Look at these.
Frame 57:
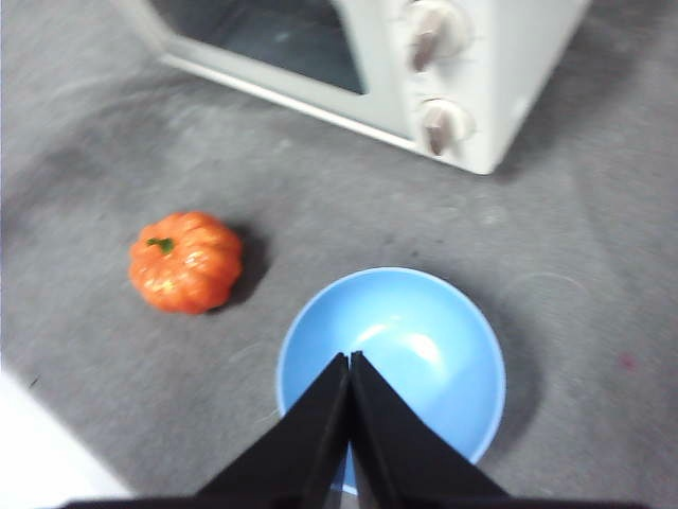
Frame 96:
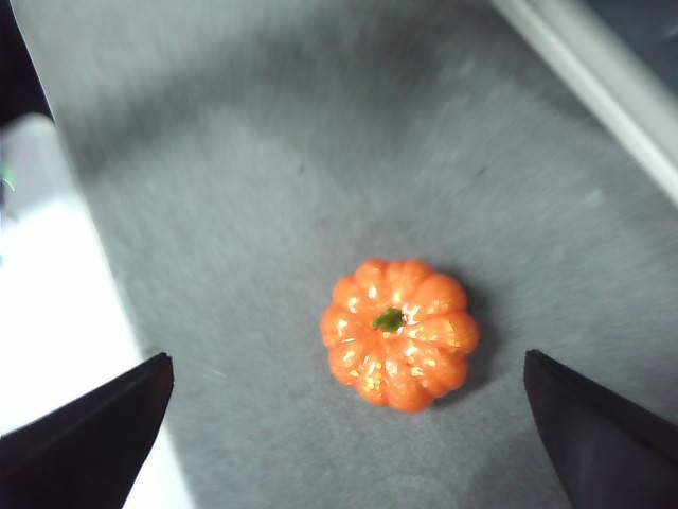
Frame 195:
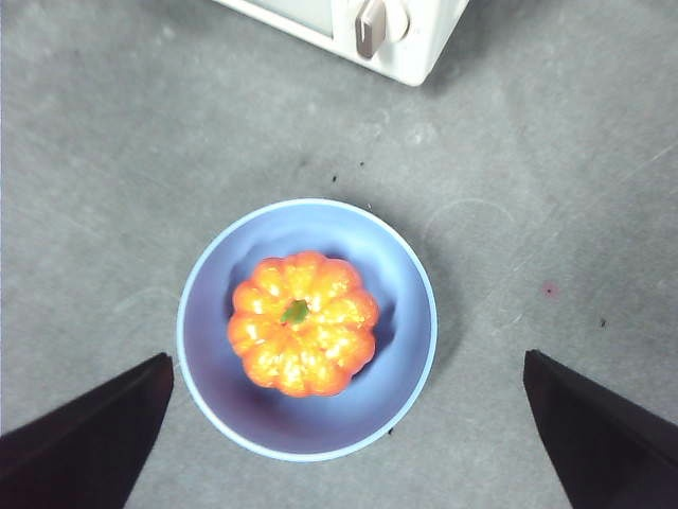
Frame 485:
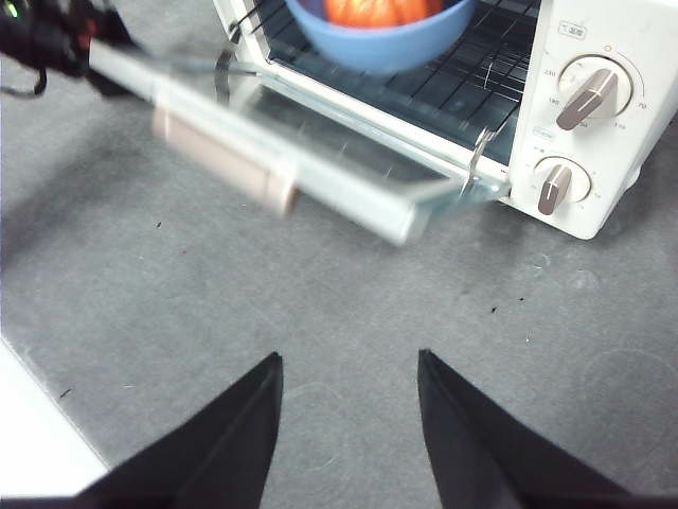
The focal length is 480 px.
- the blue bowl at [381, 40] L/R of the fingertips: Right
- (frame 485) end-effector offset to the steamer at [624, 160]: Right by 0.153 m, up by 0.023 m, forward by 0.163 m
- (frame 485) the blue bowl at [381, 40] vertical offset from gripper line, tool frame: Up by 0.086 m
